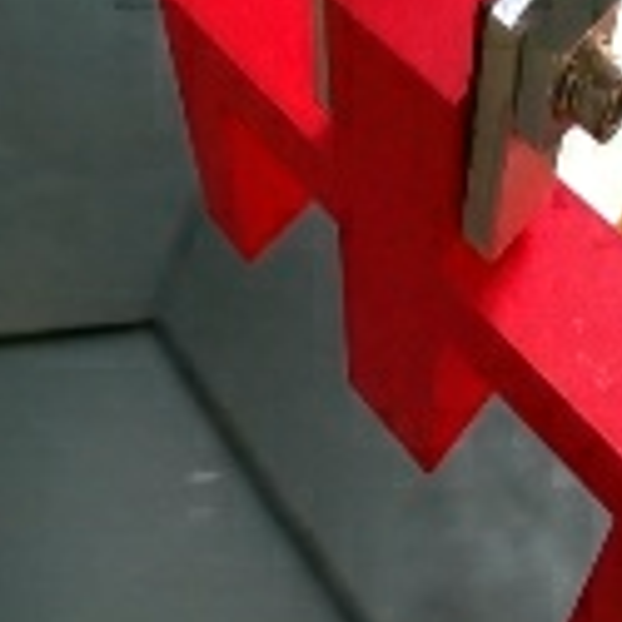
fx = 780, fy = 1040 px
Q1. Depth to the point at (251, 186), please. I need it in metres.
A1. 0.222 m

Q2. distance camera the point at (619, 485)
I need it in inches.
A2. 5.2 in

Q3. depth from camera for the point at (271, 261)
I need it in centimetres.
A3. 62.5 cm

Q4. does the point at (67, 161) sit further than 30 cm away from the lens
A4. yes

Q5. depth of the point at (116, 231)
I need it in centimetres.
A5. 59.7 cm

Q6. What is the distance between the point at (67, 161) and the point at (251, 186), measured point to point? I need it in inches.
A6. 14.9 in

